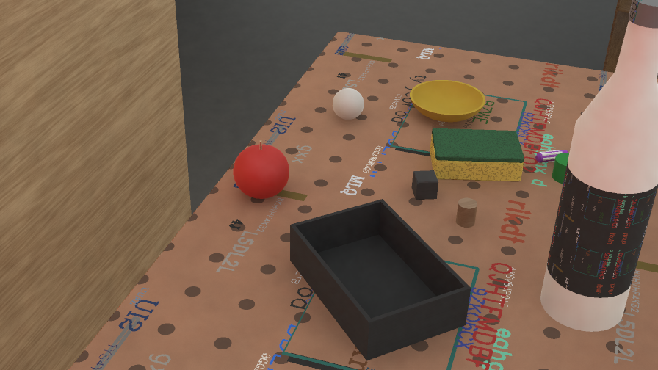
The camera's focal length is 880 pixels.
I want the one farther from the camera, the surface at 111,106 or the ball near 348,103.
the surface at 111,106
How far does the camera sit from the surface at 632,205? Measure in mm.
716 mm
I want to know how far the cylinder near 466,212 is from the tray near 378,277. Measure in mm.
132 mm
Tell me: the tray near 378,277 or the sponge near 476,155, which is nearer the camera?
the tray
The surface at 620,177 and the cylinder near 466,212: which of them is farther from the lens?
the cylinder near 466,212
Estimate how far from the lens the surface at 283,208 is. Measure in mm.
943 mm
